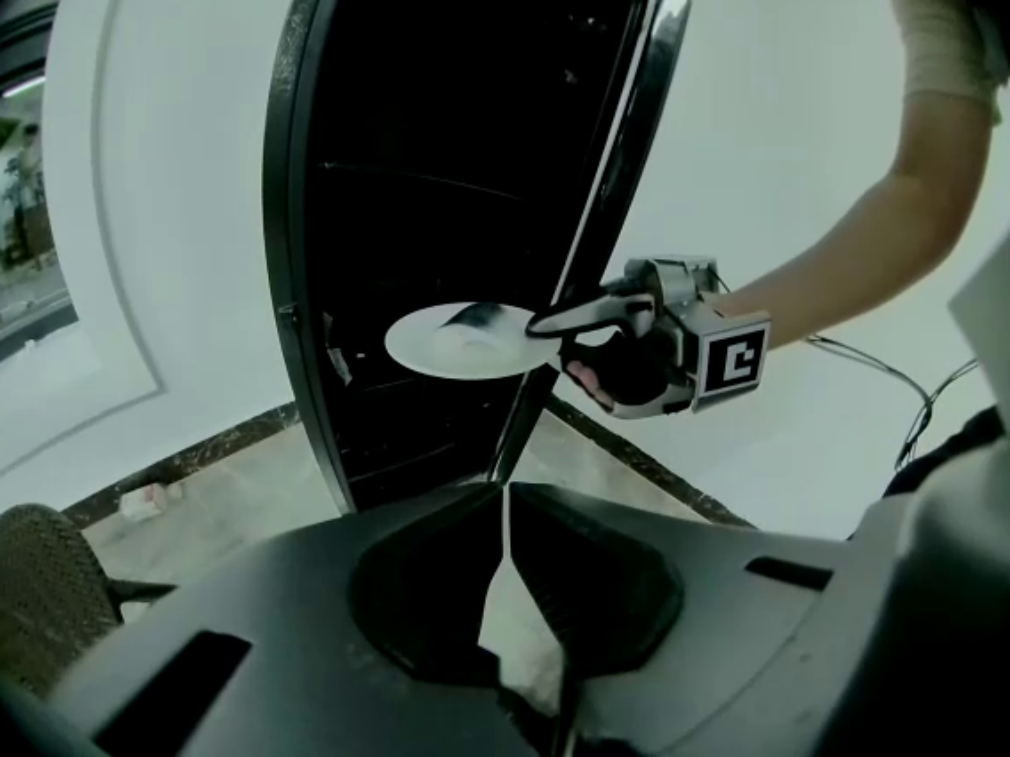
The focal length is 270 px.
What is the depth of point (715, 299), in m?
0.178
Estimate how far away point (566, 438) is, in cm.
89.9
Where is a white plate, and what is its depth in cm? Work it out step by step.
Position in the image: (456, 350)
Endpoints: (386, 341), (559, 341)
Size in the image = 559 - 386 = 173 px
Real size ≈ 14.5 cm
Distance = focal length * real size / size in the image = 270 * 14.5 / 173 = 22.6 cm
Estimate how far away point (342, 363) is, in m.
0.322
